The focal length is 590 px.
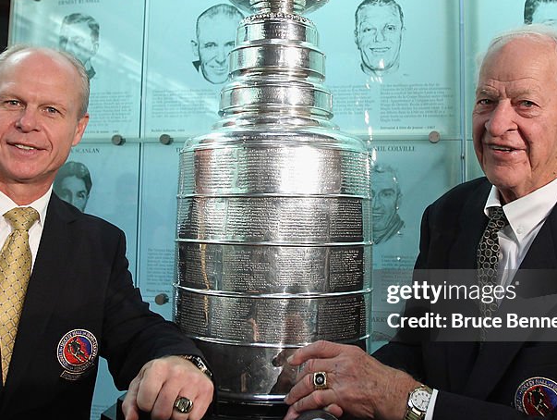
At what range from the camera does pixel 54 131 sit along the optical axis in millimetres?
1532

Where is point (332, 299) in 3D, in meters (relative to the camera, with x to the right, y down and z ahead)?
(0.13, 0.21, 1.44)

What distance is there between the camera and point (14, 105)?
1.52 metres

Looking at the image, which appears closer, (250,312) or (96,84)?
(250,312)

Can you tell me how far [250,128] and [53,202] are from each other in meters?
0.63

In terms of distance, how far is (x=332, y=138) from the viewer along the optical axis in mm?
1423

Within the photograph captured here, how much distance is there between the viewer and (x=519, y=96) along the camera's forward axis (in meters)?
1.38

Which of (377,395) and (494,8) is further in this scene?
(494,8)

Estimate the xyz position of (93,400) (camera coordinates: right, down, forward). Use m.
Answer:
(-0.76, 0.78, 2.48)

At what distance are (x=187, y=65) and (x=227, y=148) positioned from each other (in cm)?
106

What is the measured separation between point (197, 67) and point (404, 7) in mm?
827

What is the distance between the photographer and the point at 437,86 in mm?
2146

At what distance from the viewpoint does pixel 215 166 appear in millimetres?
1433

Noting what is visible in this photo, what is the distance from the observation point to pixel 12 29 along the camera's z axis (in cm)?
248

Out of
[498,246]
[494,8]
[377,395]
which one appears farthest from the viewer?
[494,8]

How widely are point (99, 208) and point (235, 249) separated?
1.20m

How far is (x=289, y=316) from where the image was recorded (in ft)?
4.57

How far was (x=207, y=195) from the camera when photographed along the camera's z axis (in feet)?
4.76

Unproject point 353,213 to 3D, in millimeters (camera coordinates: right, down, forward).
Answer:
(185, 7, 1468)

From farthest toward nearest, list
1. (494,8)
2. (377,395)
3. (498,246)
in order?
(494,8) → (498,246) → (377,395)

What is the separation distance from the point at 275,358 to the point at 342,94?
115 cm

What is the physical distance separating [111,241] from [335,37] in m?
1.14

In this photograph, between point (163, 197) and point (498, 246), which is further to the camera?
point (163, 197)
